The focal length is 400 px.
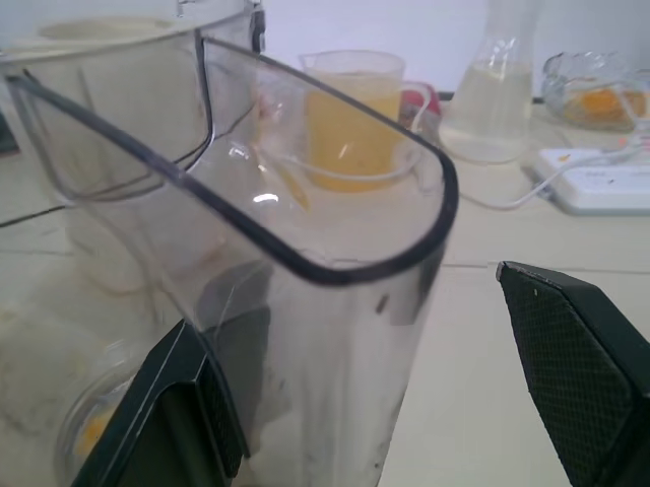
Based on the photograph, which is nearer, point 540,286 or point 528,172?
point 540,286

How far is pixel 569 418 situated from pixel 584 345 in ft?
0.05

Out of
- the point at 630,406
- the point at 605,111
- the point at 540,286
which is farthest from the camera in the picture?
the point at 605,111

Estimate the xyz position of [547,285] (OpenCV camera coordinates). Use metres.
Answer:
(0.045, 0.008, 0.078)

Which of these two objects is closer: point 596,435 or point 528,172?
point 596,435

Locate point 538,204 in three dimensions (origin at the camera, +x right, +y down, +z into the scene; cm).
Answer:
(20.2, -3.6, 36.8)

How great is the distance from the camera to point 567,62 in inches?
21.30

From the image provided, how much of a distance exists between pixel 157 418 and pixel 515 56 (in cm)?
45.4

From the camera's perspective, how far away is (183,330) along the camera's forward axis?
7.4 centimetres

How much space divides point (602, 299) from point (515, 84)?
1.355ft

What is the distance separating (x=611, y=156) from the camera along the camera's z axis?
0.40 m

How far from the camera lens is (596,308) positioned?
2.72 inches

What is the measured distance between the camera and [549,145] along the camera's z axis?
45.9cm

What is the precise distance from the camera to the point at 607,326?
2.56 inches

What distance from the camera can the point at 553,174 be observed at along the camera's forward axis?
0.37 m

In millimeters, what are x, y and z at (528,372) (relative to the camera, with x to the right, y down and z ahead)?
(44, 28, 85)

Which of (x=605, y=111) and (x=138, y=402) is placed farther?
(x=605, y=111)

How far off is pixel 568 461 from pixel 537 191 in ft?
1.17

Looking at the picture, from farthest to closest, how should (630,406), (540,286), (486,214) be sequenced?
(486,214), (540,286), (630,406)

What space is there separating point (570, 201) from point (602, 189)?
0.03 meters

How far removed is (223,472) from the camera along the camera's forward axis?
7.2cm

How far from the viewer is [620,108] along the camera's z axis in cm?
49.8

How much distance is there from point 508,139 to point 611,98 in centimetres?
17.7
